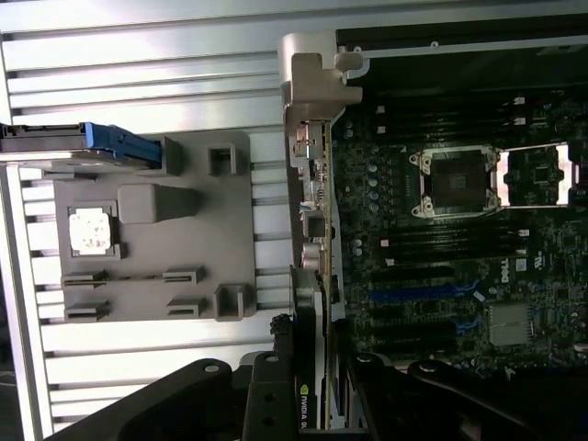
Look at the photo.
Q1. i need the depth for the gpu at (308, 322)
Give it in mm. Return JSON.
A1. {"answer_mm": 146}

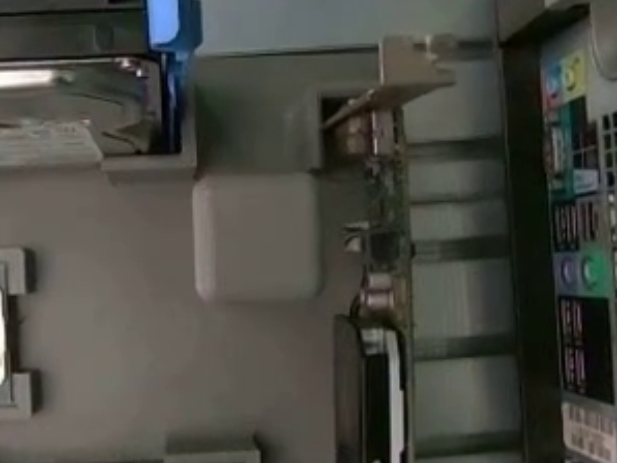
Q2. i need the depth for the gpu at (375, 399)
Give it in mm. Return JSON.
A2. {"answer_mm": 250}

